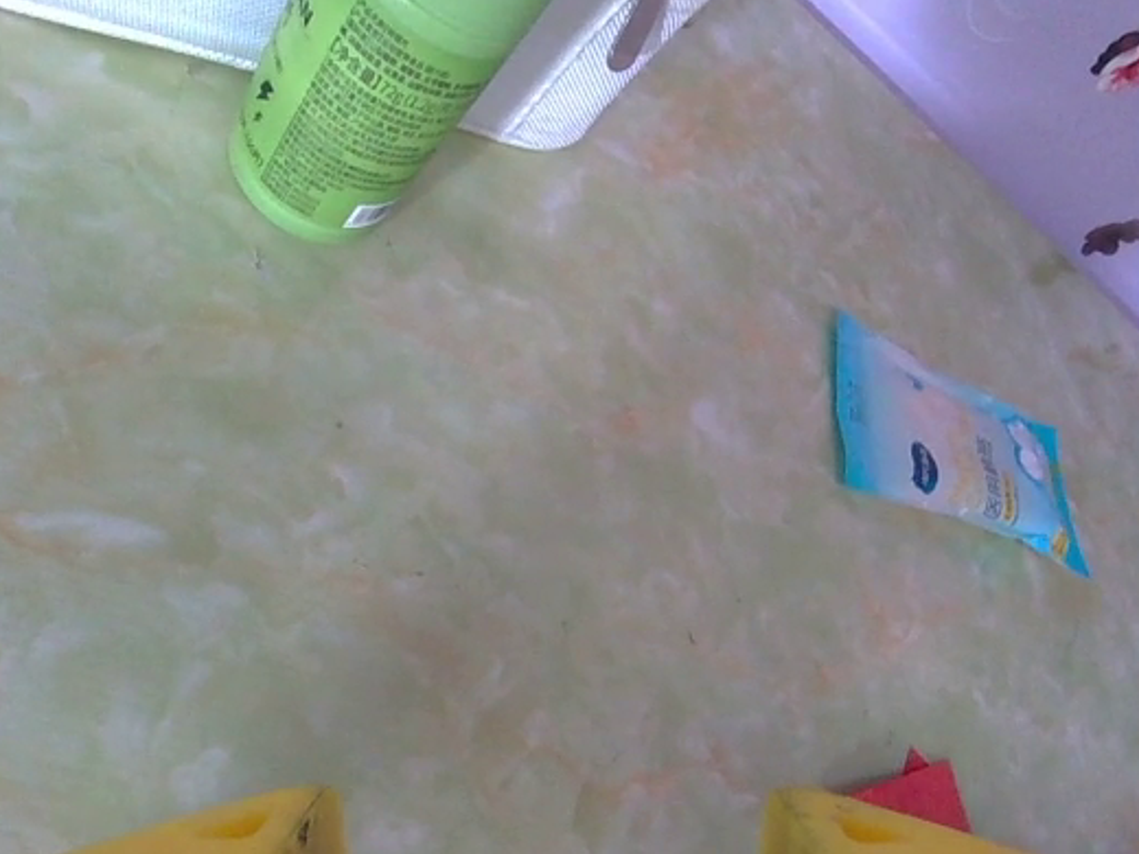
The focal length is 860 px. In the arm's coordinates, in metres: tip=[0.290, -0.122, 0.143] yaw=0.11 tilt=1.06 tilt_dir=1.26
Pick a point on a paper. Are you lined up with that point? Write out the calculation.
Paper: pixel (914, 791)
Where the gripper would land if it went straight down: (216, 824)
Error right in the image ~ 0.263 m
Error up in the image ~ 0.023 m
Image right, in the arm's axes = (cos(yaw), sin(yaw)) = (cos(0.11), sin(0.11)) = (0.994, 0.110)
Image up, in the arm's axes = (-sin(yaw), cos(yaw)) = (-0.110, 0.994)
Move = error right * image right + error up * image up = 0.263 * (0.994, 0.110) + 0.023 * (-0.110, 0.994) = (0.259, 0.052) m
Target = tip + move = (0.290, -0.122) + (0.259, 0.052) = (0.549, -0.070) m
Length of the move = sqrt(0.259**2 + 0.052**2) = 0.264 m
Lined up (within 0.02 m)? 0.264 >= 0.02, so no
